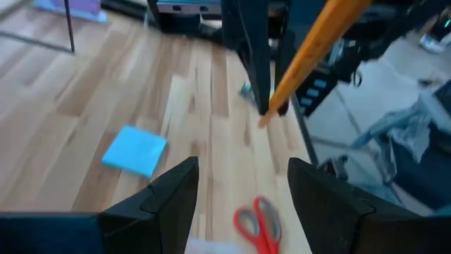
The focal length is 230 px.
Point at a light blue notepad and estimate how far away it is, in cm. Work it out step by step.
Position in the image: (135, 149)
Opposite edges: (111, 142), (159, 158)
Apparent size = sqrt((159 - 111)^2 + (158 - 142)^2) = 51 px
Actual size: about 8.0 cm
Distance = focal length * actual size / apparent size = 230 * 8.0 / 51 = 36.1 cm
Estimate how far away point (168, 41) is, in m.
0.62
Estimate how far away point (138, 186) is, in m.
0.34
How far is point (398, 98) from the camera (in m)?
3.15
